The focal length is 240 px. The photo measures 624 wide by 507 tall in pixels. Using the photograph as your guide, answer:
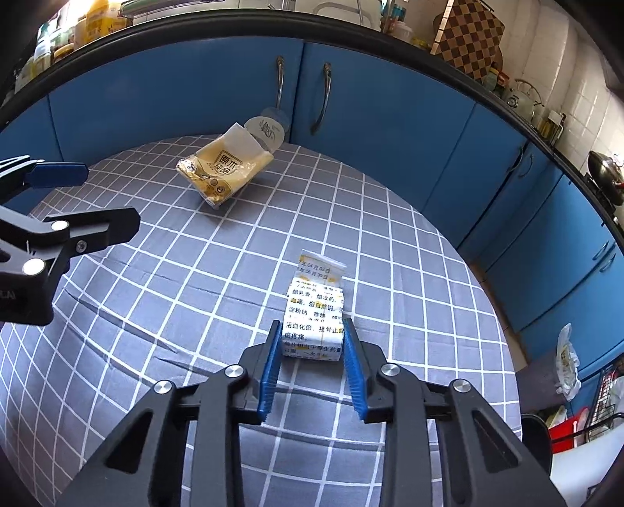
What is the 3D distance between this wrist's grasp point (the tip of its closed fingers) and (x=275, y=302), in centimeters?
3.0

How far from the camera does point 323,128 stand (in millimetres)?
326

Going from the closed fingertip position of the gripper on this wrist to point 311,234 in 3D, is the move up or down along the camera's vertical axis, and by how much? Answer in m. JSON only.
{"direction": "up", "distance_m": 0.059}

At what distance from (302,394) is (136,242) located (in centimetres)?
16.1

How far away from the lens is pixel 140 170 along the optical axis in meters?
0.204

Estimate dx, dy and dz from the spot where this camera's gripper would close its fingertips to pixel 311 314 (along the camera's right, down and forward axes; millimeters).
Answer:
(-1, -12, -10)

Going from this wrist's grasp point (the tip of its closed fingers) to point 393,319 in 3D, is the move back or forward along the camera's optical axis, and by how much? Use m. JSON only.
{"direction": "forward", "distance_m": 0.020}

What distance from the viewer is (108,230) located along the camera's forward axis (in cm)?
7.7

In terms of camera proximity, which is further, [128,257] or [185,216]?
[185,216]

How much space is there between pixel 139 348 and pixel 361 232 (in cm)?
18.2

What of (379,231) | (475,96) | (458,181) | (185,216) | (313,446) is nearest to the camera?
(313,446)

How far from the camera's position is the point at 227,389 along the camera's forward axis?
0.067m

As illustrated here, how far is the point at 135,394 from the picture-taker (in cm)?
9.1

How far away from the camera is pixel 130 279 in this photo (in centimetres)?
13.1

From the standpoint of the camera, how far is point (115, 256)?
13.8cm

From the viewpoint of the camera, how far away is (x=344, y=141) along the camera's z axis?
0.356 meters

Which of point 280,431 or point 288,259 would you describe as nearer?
point 280,431

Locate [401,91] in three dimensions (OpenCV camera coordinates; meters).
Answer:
(0.146, -0.283, 0.296)

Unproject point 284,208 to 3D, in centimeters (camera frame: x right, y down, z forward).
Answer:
(-2.3, -4.7, 19.5)

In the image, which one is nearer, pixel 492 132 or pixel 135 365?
pixel 135 365

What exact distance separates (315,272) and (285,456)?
106 mm

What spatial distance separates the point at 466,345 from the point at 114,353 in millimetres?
237

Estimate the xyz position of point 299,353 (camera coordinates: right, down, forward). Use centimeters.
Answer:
(-0.6, 4.5, 11.5)

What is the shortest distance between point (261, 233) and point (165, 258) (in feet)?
0.244

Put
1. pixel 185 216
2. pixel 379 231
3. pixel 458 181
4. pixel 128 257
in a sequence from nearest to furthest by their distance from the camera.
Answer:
pixel 128 257, pixel 185 216, pixel 379 231, pixel 458 181

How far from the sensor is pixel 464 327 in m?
0.153

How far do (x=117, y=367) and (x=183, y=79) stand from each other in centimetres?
31.3
